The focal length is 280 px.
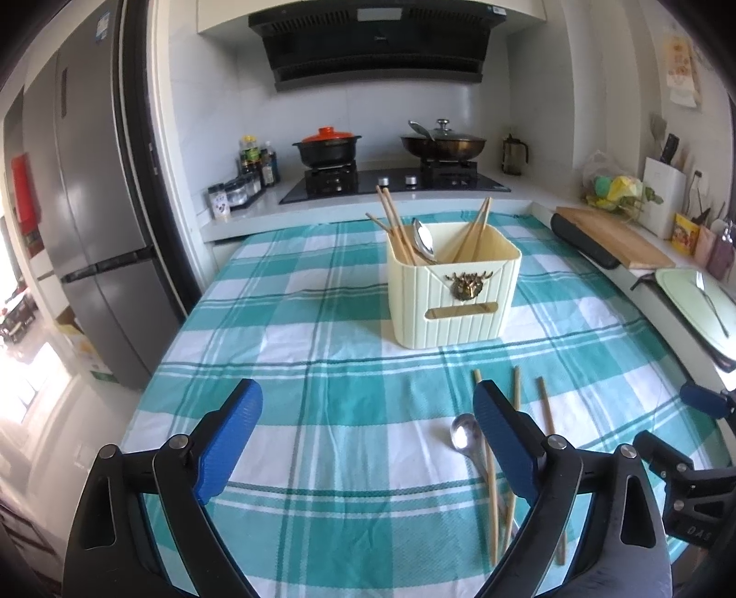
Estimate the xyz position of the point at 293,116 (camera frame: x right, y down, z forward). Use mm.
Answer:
(-317, -830, 1029)

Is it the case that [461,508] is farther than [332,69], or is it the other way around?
[332,69]

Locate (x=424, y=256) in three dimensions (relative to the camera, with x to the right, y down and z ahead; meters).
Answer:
(0.081, -0.066, 0.384)

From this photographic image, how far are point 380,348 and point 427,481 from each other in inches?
7.40

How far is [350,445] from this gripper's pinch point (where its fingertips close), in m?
0.171

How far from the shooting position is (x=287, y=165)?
3.800 ft

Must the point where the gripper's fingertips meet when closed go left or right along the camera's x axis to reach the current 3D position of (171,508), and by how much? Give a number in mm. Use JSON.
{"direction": "left", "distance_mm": 47}

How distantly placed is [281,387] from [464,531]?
0.261m

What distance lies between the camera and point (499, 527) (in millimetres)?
169

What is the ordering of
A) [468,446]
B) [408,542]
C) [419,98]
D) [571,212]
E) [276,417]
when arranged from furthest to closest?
[419,98] > [571,212] > [276,417] > [468,446] > [408,542]

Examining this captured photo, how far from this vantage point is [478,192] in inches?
30.34

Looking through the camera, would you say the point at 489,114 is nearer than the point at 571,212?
No

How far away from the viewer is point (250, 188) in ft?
2.983

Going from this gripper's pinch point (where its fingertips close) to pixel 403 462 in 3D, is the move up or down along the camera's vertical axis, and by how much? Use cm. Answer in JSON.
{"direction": "down", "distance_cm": 11.7}

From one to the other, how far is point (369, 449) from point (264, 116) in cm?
132.5

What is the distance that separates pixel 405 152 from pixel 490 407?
4.201ft

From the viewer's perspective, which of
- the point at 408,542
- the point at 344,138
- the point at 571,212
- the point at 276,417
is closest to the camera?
the point at 408,542

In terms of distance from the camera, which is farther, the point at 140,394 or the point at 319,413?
the point at 140,394

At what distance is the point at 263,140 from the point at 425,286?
1183 mm

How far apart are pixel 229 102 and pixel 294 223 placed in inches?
27.96

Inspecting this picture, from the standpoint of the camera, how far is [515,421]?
7.9 cm

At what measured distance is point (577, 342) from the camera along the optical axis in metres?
0.331

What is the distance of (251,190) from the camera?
922 millimetres

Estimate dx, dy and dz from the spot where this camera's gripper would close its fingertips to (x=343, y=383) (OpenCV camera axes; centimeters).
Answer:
(-2.6, 6.0, 19.8)

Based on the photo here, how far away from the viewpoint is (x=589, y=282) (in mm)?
445

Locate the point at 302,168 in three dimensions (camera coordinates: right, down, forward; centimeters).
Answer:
(-28.6, -62.0, 117.2)

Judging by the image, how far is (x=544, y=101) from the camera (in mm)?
720
